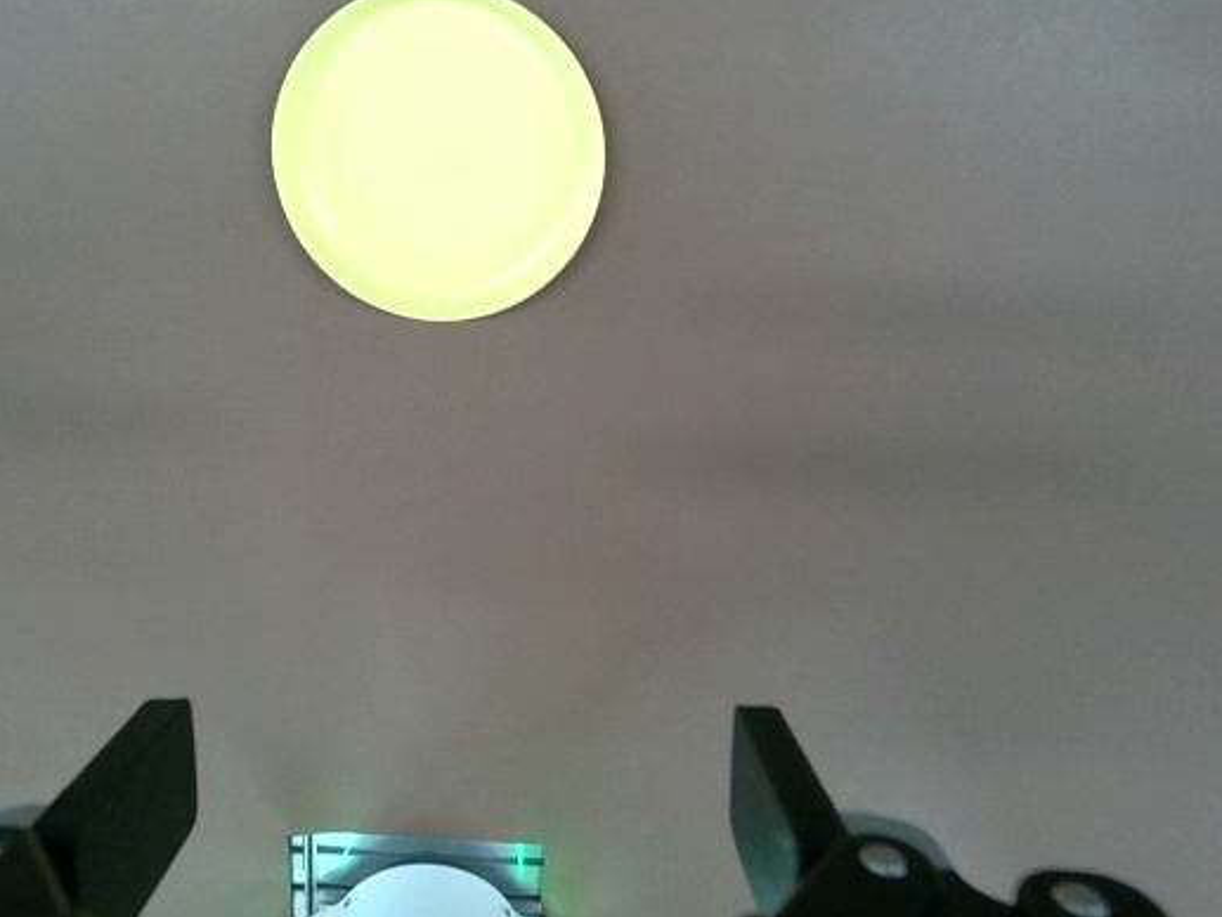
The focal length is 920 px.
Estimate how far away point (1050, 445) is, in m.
0.59
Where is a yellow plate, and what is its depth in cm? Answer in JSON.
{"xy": [440, 138], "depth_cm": 51.7}
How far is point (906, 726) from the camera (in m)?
0.66
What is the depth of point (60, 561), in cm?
61.3
